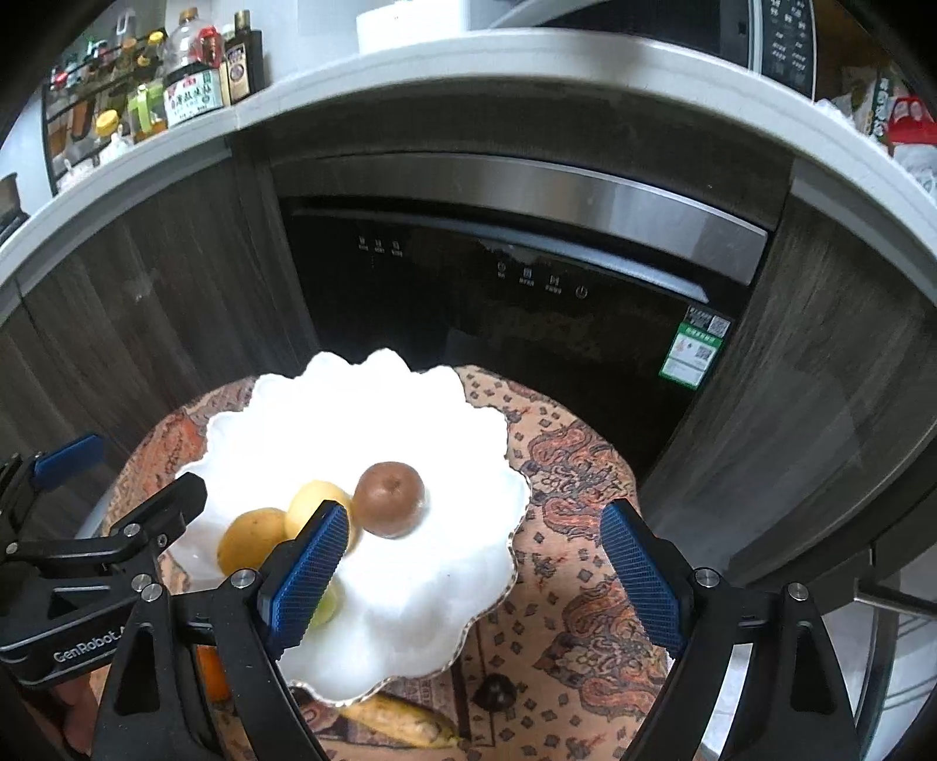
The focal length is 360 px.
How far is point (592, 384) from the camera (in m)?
0.388
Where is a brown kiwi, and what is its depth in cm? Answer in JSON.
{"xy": [388, 500], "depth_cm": 23.3}
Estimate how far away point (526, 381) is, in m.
0.441
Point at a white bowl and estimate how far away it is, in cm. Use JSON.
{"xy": [417, 590], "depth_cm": 23.8}
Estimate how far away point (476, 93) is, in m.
0.218
